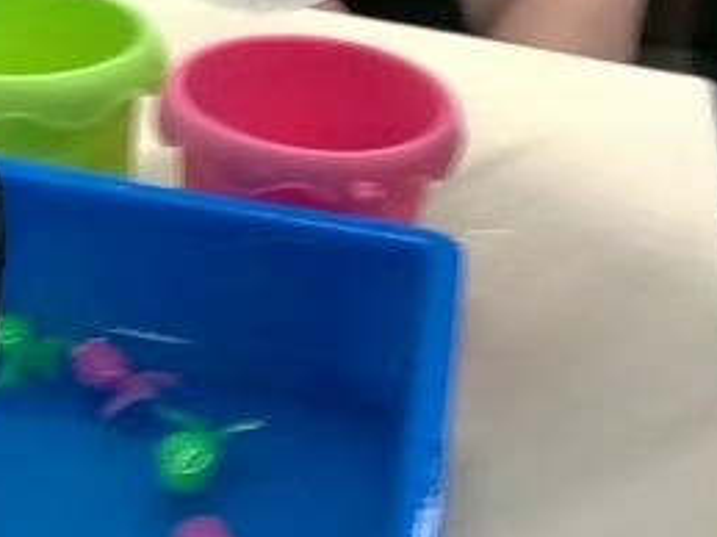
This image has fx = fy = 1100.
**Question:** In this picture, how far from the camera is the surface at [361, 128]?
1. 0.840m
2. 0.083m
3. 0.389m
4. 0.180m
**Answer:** 3

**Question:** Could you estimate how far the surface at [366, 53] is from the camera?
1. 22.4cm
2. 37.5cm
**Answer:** 2

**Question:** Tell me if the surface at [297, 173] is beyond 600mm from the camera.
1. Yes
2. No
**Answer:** 2

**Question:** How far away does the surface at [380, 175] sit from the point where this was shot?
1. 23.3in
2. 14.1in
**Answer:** 2

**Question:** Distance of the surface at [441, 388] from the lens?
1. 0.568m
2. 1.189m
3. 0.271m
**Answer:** 3

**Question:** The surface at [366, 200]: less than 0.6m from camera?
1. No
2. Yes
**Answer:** 2

